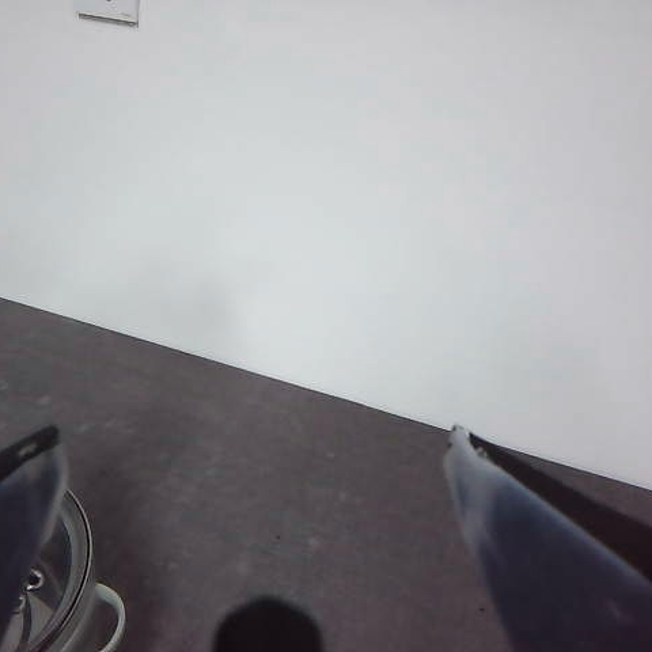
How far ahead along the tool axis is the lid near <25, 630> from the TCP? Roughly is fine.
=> about 25 centimeters
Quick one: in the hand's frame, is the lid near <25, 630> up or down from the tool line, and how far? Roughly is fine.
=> 33 centimeters down
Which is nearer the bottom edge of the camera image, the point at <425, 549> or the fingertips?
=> the point at <425, 549>
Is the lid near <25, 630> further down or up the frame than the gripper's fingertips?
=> down
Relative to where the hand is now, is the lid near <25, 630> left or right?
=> left
